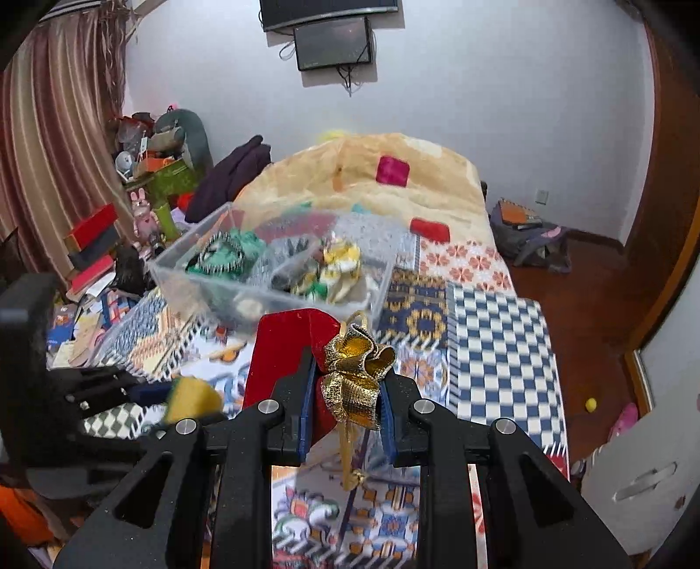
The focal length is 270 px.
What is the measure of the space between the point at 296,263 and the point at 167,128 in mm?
1920

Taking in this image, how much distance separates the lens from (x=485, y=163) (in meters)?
1.279

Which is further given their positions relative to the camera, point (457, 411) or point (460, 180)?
point (460, 180)

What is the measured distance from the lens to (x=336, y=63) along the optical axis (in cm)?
102.7

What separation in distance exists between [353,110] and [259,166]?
2.475 ft

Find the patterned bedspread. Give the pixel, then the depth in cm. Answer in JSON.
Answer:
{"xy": [494, 333], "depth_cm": 26.2}

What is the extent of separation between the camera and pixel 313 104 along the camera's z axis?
1280mm

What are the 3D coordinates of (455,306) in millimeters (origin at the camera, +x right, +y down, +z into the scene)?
(132, 19, 295)

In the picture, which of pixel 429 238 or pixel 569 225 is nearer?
pixel 429 238

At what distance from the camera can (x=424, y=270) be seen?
1.383 ft

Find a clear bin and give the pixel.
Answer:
[271, 272]

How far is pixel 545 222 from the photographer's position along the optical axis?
107.2 centimetres

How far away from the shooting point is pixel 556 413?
179 mm

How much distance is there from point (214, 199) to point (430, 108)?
118.1 cm

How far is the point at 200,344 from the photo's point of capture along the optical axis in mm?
266

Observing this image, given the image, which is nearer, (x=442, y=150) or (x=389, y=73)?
(x=442, y=150)

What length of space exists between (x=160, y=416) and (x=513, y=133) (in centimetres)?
176.1

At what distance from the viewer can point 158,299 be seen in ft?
1.069

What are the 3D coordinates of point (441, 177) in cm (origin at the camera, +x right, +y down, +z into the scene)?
(27.1, -30.8, 66.2)
